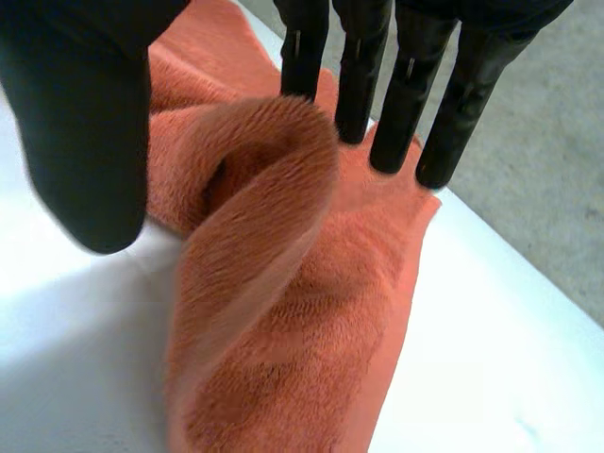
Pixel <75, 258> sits 5.9 in from the camera.
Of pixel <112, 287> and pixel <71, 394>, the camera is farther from pixel <112, 287>.
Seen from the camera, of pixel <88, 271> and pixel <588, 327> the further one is pixel <588, 327>.
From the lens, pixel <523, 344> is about 12.9 in away.
